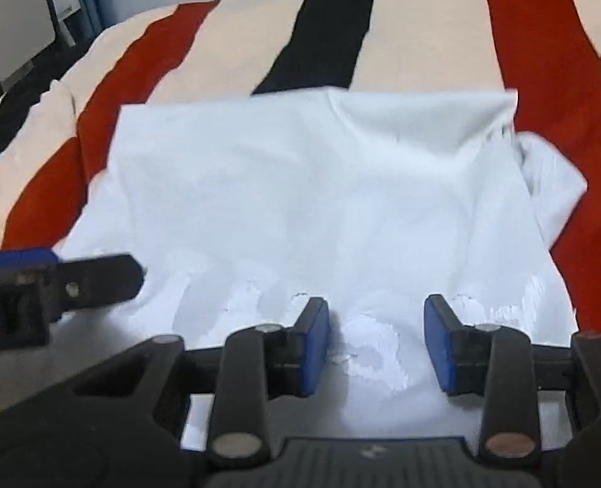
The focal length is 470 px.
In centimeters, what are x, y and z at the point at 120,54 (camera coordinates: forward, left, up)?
(50.0, 22.3, 21.9)

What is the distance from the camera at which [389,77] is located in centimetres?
33.3

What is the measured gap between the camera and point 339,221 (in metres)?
0.187

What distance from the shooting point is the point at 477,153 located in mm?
213

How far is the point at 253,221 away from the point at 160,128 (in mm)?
128

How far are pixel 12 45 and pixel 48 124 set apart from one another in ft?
3.210

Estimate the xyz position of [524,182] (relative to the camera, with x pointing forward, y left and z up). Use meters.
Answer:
(0.187, -0.097, 0.026)

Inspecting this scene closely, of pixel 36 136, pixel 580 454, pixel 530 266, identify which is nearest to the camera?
pixel 580 454

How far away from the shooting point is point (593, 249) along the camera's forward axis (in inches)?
7.03

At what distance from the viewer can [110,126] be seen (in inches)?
15.43

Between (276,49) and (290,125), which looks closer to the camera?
(290,125)

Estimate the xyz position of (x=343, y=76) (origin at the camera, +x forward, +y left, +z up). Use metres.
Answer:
(0.354, -0.032, 0.133)

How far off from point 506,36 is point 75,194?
14.54 inches

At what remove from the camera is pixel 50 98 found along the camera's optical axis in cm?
47.5

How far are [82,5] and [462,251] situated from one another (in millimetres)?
1905

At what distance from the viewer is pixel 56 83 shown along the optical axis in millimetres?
490

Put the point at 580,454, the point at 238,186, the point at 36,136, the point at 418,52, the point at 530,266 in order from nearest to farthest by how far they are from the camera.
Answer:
the point at 580,454
the point at 530,266
the point at 238,186
the point at 418,52
the point at 36,136

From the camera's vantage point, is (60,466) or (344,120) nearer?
(60,466)

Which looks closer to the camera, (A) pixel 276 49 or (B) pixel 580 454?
(B) pixel 580 454

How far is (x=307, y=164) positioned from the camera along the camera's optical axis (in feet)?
0.696

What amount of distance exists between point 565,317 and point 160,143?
0.792 feet

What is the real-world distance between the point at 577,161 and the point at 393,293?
0.144 meters

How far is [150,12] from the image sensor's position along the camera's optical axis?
1.879 ft
